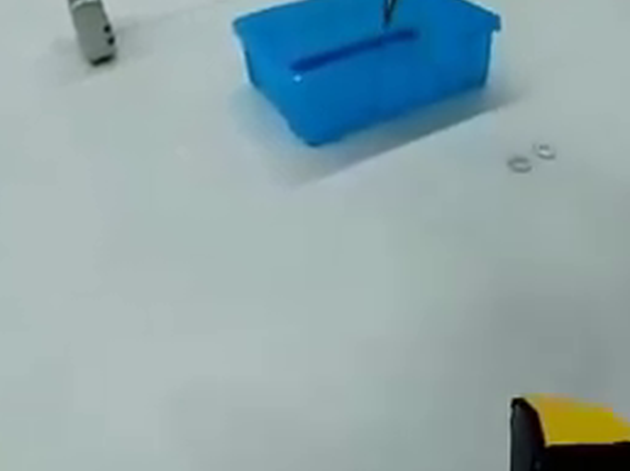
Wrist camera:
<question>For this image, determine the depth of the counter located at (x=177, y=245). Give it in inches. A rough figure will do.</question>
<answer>11 in.</answer>
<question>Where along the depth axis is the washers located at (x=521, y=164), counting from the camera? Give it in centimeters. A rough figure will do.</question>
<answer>30 cm.</answer>
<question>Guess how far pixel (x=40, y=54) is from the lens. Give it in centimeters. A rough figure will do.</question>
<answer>48 cm.</answer>
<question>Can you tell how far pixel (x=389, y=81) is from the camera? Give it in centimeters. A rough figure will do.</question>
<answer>32 cm.</answer>
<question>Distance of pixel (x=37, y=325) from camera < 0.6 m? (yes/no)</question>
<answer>Yes.</answer>
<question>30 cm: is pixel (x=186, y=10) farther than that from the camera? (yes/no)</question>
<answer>Yes.</answer>
